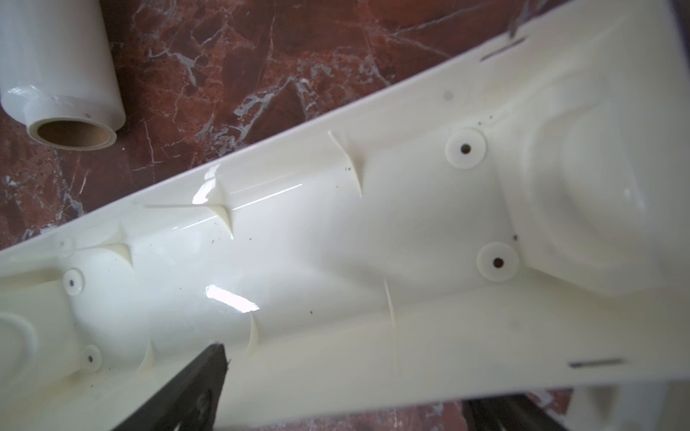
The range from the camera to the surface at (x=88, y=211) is 19.2 cm.
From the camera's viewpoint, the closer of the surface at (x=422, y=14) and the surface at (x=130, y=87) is the surface at (x=422, y=14).
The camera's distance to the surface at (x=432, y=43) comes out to 13.4 cm.
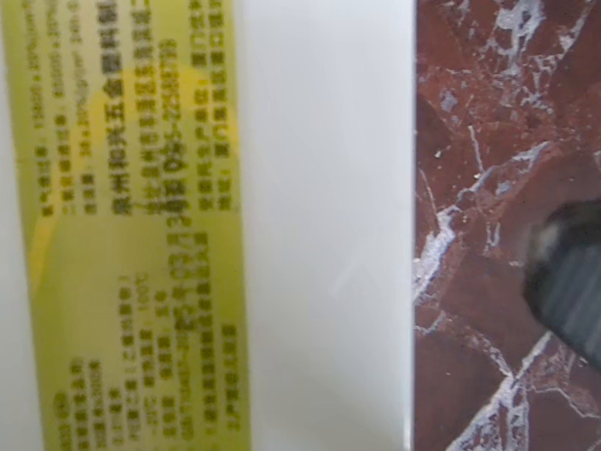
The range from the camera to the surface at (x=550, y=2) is 26.6 cm.
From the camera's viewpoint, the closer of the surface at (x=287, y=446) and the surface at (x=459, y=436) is the surface at (x=287, y=446).
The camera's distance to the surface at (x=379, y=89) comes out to 7.6 cm.
